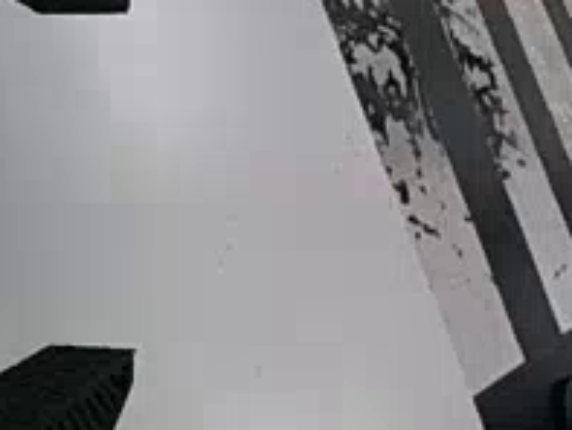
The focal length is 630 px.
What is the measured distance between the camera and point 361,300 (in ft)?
1.708

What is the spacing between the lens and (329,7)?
1.982m

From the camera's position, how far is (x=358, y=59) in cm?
199.3

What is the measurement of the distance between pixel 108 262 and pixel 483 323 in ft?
5.767

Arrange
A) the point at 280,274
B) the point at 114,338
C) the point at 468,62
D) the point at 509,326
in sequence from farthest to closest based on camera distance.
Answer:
the point at 468,62 > the point at 509,326 > the point at 280,274 > the point at 114,338

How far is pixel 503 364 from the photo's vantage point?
195.8 centimetres

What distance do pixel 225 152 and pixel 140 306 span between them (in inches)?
5.47

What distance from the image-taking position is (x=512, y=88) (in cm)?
271.9

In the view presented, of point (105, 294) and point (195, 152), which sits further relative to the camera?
point (195, 152)

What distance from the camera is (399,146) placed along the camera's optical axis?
77.75 inches

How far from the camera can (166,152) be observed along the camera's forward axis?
0.449 m

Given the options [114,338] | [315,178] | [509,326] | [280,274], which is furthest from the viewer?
[509,326]

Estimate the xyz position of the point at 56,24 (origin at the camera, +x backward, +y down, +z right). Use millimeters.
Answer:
(-426, -125, -149)

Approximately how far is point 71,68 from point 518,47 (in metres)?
2.886

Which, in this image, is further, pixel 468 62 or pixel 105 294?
pixel 468 62

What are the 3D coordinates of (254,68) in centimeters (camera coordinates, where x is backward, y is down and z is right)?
(-53.2, -12.4, -2.6)

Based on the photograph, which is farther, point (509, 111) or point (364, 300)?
point (509, 111)

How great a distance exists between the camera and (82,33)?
437 millimetres

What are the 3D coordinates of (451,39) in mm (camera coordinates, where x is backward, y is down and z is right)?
(-2472, -716, 674)

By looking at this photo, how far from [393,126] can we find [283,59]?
1488 millimetres

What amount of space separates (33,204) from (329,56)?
329mm

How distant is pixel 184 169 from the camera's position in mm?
452

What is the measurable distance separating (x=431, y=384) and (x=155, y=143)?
30.5cm
